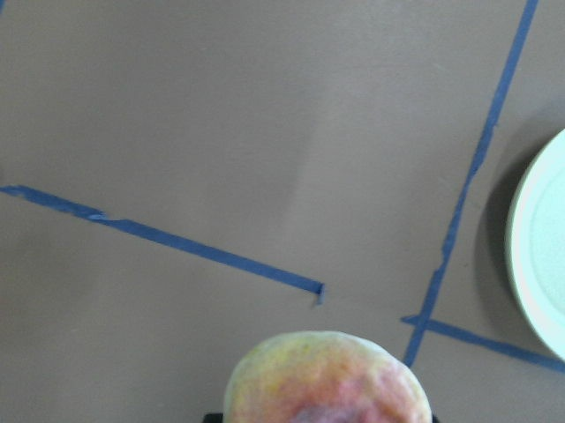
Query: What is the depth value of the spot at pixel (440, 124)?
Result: 33.7 cm
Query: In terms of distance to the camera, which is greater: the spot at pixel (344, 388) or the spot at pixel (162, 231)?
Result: the spot at pixel (162, 231)
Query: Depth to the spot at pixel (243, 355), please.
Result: 32.4 cm
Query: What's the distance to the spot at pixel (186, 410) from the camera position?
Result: 32.0 cm
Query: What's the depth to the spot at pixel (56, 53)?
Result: 30.7 cm
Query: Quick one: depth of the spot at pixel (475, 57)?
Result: 33.9 cm
